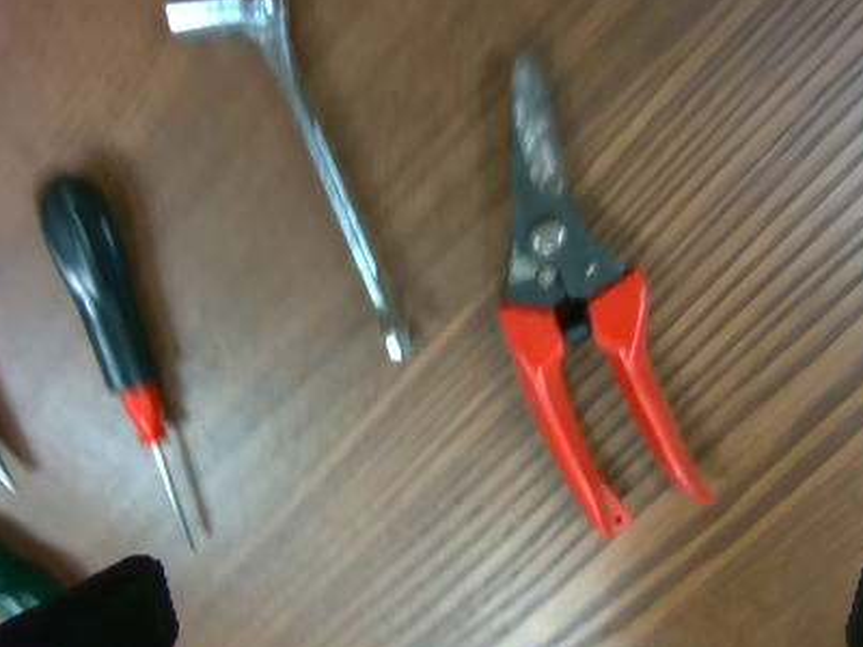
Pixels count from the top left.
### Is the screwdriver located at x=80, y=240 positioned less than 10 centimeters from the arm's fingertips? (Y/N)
N

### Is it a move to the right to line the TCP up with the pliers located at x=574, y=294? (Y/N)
Y

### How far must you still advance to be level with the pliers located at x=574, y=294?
Roughly 14.9 centimeters ahead of the tips.

